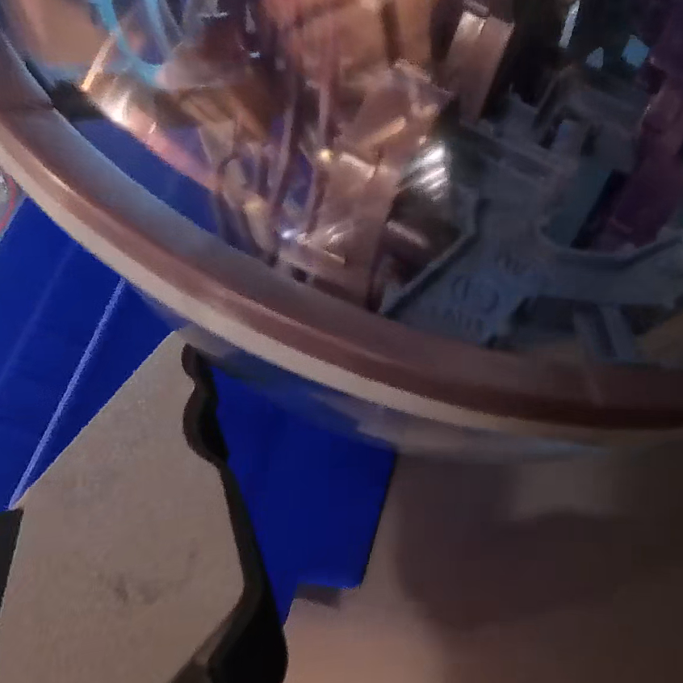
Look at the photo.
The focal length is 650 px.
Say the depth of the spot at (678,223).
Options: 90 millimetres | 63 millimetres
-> 63 millimetres
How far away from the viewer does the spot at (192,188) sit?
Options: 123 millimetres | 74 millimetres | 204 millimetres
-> 74 millimetres
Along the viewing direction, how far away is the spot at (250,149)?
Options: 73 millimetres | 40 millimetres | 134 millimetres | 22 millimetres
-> 73 millimetres
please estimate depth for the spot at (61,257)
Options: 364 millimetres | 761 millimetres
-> 364 millimetres
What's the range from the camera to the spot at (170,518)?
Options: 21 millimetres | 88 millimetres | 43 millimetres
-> 88 millimetres
